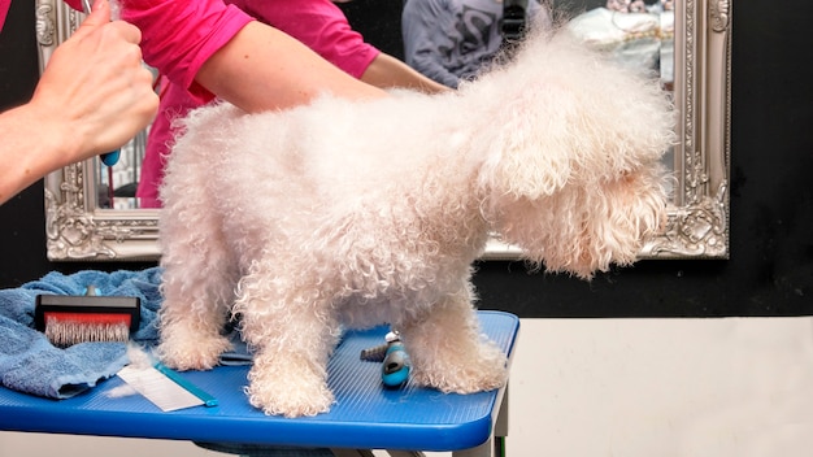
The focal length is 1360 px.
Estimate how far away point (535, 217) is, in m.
1.111
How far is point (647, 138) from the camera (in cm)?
111.1
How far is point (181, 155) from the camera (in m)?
1.315
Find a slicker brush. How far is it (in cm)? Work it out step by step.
Pixel: (86, 317)
Endpoints: (34, 318), (139, 316)
Size in the image = √((139 − 34)² + (318 − 316)²) = 105 px
Actual size ≈ 10.5 cm
Distance from the camera = focal length × actual size / size in the image = 1360 × 10.5 / 105 = 136.0 cm
